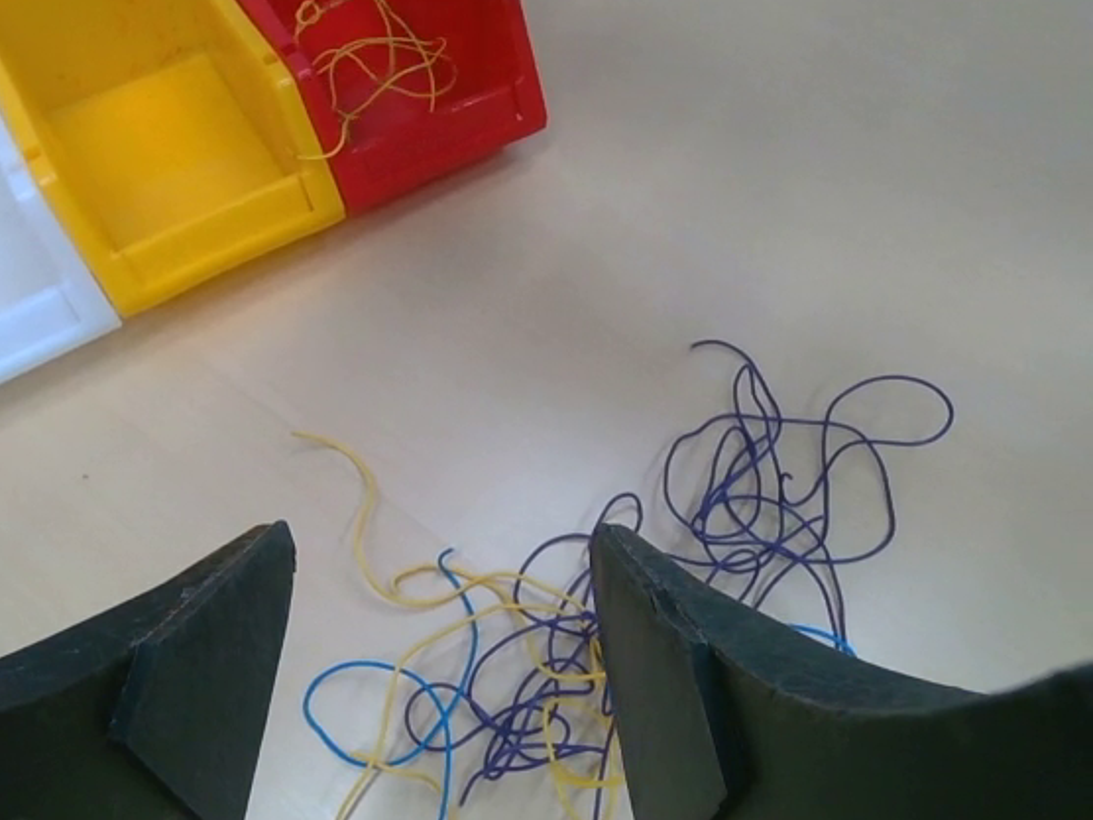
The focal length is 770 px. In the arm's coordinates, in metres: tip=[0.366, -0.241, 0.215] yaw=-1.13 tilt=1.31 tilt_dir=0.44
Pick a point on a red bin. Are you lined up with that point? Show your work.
Red bin: pixel (405, 142)
Going straight down, the gripper lands at: (460, 678)
Offset right in the image ~ -0.026 m
Offset up in the image ~ 0.251 m
Image right, in the arm's axes = (cos(yaw), sin(yaw)) = (cos(-1.13), sin(-1.13)) = (0.427, -0.904)
Image up, in the arm's axes = (-sin(yaw), cos(yaw)) = (0.904, 0.427)
Move = offset right * image right + offset up * image up = -0.026 * (0.427, -0.904) + 0.251 * (0.904, 0.427) = (0.216, 0.131) m
Target = tip + move = (0.366, -0.241) + (0.216, 0.131) = (0.582, -0.110) m
Distance to move = sqrt(0.216**2 + 0.131**2) = 0.253 m
Lined up (within 0.02 m)? 0.253 >= 0.02, so no
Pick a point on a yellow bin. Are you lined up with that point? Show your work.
Yellow bin: pixel (160, 126)
Going straight down, the gripper lands at: (460, 678)
Offset right in the image ~ -0.171 m
Offset up in the image ~ 0.299 m
Image right, in the arm's axes = (cos(yaw), sin(yaw)) = (cos(-1.13), sin(-1.13)) = (0.427, -0.904)
Image up, in the arm's axes = (-sin(yaw), cos(yaw)) = (0.904, 0.427)
Move = offset right * image right + offset up * image up = -0.171 * (0.427, -0.904) + 0.299 * (0.904, 0.427) = (0.197, 0.282) m
Target = tip + move = (0.366, -0.241) + (0.197, 0.282) = (0.563, 0.041) m
Distance to move = sqrt(0.197**2 + 0.282**2) = 0.344 m
Lined up (within 0.02 m)? 0.344 >= 0.02, so no
